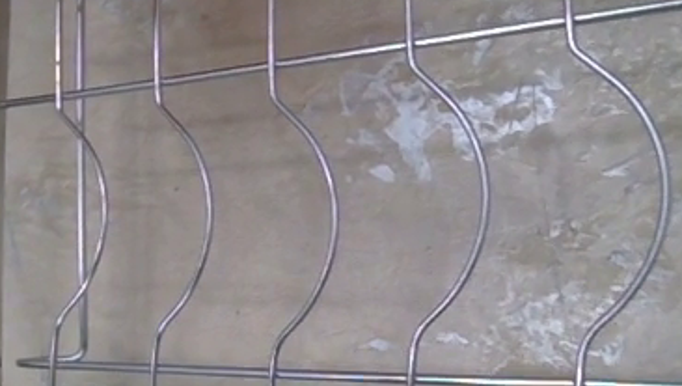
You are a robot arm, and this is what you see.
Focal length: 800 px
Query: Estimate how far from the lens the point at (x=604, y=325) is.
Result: 21.7 centimetres
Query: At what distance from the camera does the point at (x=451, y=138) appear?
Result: 24.4 centimetres
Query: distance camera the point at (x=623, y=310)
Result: 21.7 centimetres
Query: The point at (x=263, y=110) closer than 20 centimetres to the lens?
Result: no
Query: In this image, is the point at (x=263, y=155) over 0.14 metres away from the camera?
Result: yes
